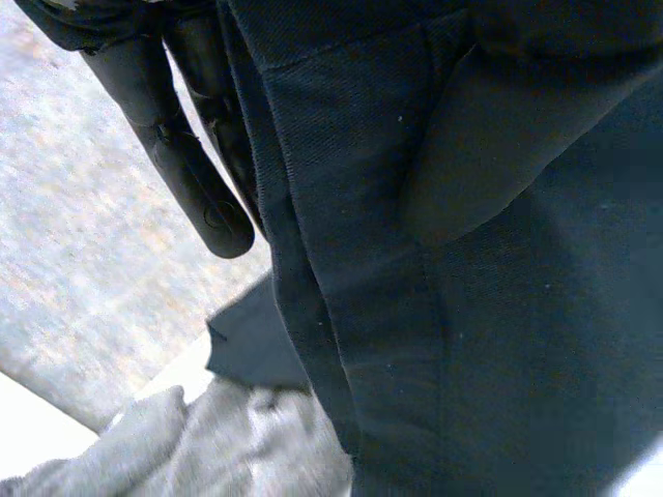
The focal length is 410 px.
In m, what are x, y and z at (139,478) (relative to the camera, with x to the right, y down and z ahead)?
(-0.149, 0.176, 0.311)

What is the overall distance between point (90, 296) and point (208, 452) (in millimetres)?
360

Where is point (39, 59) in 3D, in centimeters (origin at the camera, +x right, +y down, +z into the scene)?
(-33.9, -22.3, 46.7)

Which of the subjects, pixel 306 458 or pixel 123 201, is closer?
pixel 306 458

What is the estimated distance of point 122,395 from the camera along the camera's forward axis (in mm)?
588

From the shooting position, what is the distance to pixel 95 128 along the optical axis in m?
0.501

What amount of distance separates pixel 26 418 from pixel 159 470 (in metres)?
0.340

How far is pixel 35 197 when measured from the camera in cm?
49.7

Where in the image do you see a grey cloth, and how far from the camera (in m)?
(207, 445), 0.291 m

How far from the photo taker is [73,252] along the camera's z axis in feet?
1.722

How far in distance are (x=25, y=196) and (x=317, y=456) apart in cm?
48.6

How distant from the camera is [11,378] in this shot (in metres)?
0.518

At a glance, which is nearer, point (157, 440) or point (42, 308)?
point (157, 440)

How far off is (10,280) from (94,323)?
0.111 metres

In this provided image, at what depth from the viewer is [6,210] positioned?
0.491m

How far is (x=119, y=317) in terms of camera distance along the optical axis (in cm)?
56.3

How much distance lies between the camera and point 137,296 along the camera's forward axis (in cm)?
56.4

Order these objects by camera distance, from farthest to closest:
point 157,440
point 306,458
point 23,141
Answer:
point 23,141, point 157,440, point 306,458
